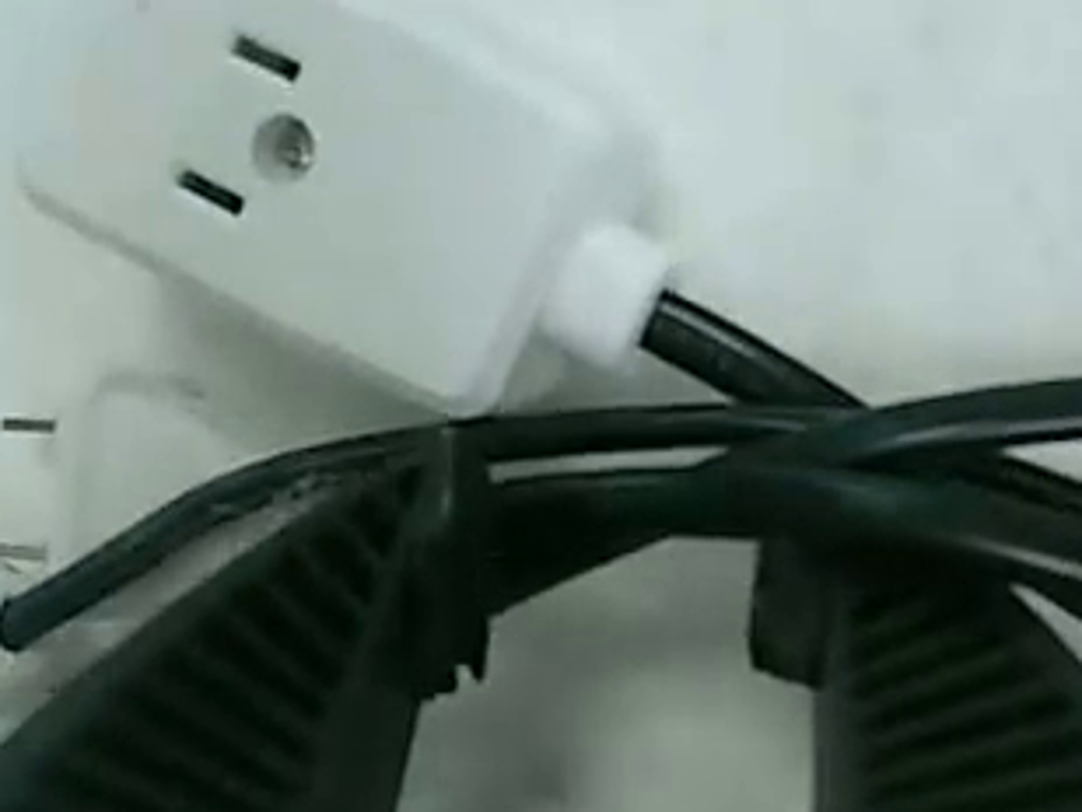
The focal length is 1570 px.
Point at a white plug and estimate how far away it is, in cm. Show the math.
Pixel: (393, 194)
Opposite edges: (94, 42), (646, 317)
Apparent size = sqrt((646 - 94)^2 + (317 - 42)^2) = 617 px
Physical size ≈ 5.2 cm
Depth = focal length * physical size / apparent size = 1570 * 5.2 / 617 = 13.2 cm
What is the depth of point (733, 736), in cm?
13.6
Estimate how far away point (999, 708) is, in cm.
9.9
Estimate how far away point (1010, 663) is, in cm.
10.3
